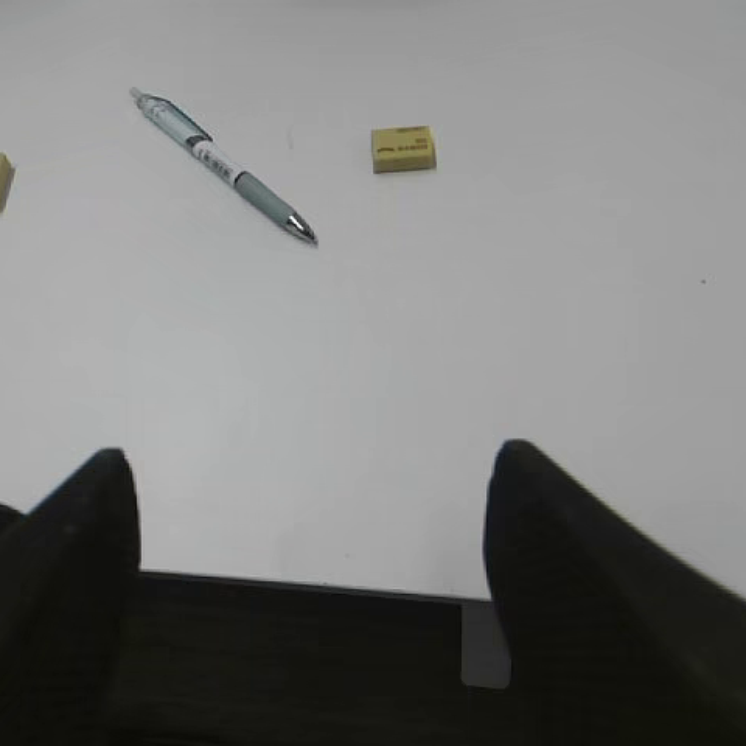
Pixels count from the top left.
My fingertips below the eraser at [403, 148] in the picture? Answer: Yes
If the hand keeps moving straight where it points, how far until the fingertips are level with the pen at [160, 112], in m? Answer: 0.345 meters
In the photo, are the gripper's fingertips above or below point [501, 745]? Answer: Above
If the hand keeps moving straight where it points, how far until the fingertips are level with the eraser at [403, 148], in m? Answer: 0.311 meters
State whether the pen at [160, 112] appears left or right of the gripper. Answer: Left
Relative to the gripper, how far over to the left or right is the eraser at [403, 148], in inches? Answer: Right 2.1 inches
